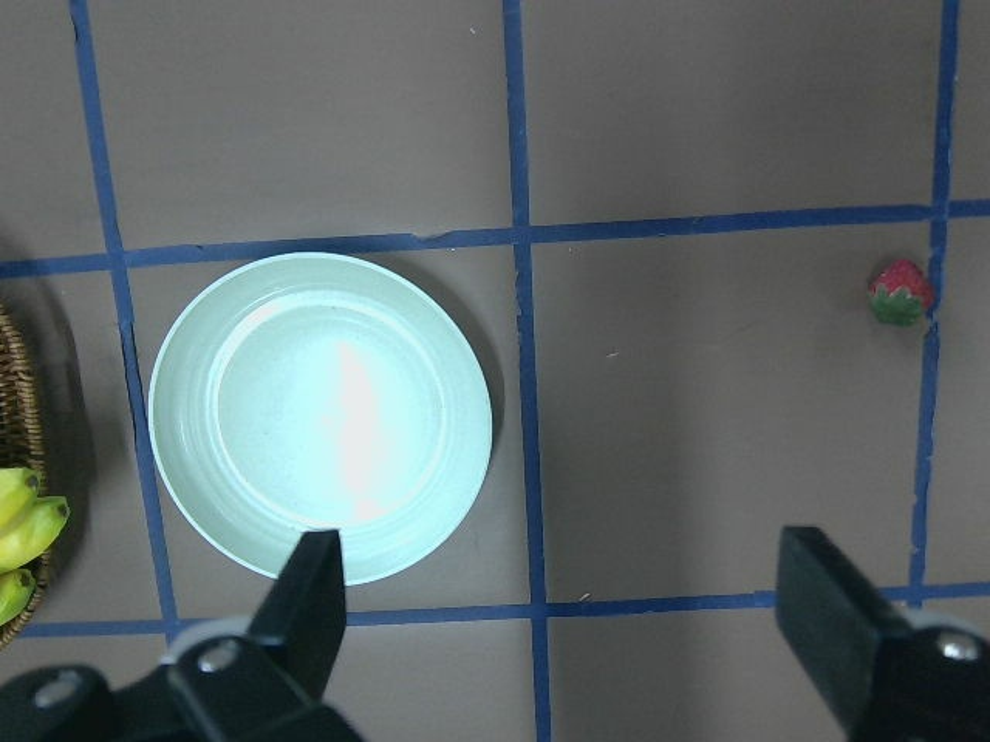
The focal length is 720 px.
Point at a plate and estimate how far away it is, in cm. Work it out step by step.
Pixel: (317, 401)
Opposite edges: (149, 400), (490, 433)
Apparent size = sqrt((490 - 149)^2 + (433 - 400)^2) = 343 px
True size: about 19.8 cm
Depth = focal length * true size / apparent size = 720 * 19.8 / 343 = 41.6 cm
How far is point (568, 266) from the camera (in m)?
0.42
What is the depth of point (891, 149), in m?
0.41
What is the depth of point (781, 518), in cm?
45.0
